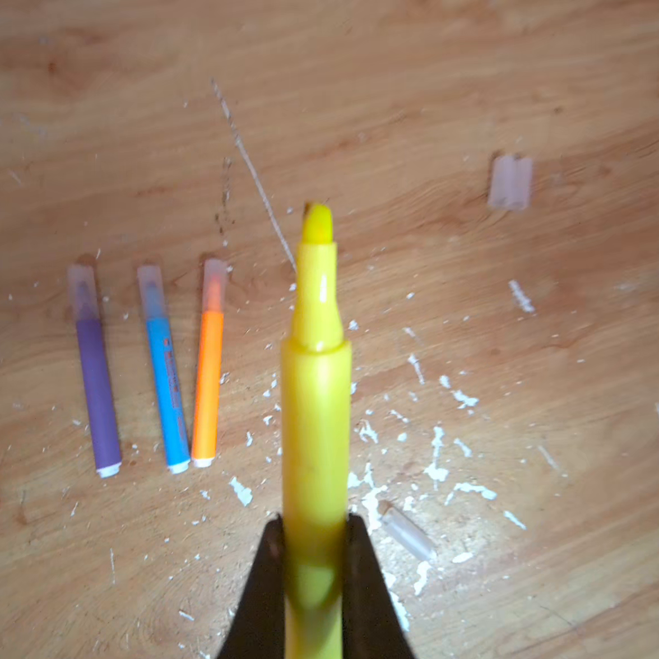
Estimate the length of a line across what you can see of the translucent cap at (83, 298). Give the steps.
Real span ≈ 3.6 cm
Edge pixels: (79, 264), (86, 319)
Span in the image = √((86 − 79)² + (319 − 264)²) = 55 px
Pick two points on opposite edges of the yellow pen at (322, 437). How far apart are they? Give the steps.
Real span ≈ 1.4 cm
Edge pixels: (282, 437), (349, 438)
Span in the image = √((349 − 282)² + (438 − 437)²) = 67 px
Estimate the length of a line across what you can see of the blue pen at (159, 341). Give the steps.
Real span ≈ 13.4 cm
Edge pixels: (148, 265), (180, 471)
Span in the image = √((180 − 148)² + (471 − 265)²) = 208 px
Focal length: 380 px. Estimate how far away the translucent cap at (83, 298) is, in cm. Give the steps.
Distance = focal length × real span ÷ span in the image = 380 × 3.6 ÷ 55 = 24.9 cm
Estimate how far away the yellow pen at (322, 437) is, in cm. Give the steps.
Distance = focal length × real span ÷ span in the image = 380 × 1.4 ÷ 67 = 7.9 cm
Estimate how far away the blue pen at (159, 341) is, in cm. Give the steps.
Distance = focal length × real span ÷ span in the image = 380 × 13.4 ÷ 208 = 24.5 cm
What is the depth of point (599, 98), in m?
0.333
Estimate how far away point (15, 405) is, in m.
0.256
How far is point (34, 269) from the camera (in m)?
0.268
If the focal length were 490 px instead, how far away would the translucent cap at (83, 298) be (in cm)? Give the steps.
Distance = focal length × real span ÷ span in the image = 490 × 3.6 ÷ 55 = 32.1 cm
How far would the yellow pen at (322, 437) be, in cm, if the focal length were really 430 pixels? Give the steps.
Distance = focal length × real span ÷ span in the image = 430 × 1.4 ÷ 67 = 9.0 cm
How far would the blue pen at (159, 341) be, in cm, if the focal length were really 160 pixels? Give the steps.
Distance = focal length × real span ÷ span in the image = 160 × 13.4 ÷ 208 = 10.3 cm
